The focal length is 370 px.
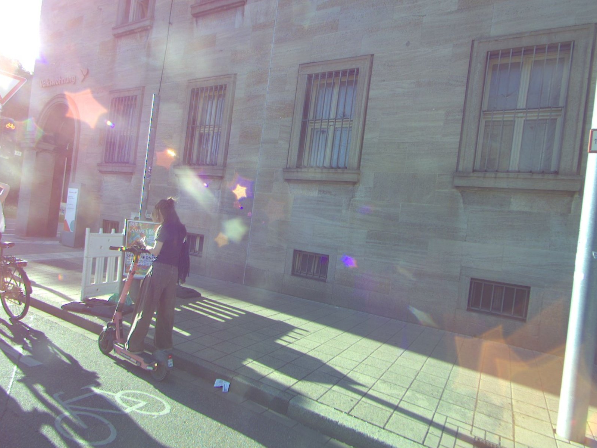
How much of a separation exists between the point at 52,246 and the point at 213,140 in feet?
21.4

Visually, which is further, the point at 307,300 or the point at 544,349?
the point at 307,300

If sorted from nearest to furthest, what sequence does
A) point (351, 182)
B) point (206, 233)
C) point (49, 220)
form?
point (351, 182)
point (206, 233)
point (49, 220)

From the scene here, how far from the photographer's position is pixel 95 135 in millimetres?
11387

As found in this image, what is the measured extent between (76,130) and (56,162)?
10.1ft

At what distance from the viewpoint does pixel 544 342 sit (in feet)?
18.6

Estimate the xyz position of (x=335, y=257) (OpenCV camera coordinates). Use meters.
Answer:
(0.72, 0.63, 7.32)

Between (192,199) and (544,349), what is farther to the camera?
(192,199)

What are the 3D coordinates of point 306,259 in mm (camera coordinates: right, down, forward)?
(151, 739, 7900)

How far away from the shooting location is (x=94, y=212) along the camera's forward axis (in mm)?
11162

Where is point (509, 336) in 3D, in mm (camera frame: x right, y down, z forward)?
(3267, 1685, 5874)

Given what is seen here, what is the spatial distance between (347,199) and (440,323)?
271 cm

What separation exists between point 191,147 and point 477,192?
6.83 metres

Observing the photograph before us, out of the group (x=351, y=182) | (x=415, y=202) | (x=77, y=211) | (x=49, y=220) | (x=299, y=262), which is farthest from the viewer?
(x=49, y=220)

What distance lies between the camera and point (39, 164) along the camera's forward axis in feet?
43.4

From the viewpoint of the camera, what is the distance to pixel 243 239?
8400 millimetres

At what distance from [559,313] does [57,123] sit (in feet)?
52.0

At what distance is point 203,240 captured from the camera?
913 centimetres

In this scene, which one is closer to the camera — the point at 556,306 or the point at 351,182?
the point at 556,306

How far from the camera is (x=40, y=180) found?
1331 cm

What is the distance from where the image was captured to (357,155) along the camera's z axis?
23.8 feet

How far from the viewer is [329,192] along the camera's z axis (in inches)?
295

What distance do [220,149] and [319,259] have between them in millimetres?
3536
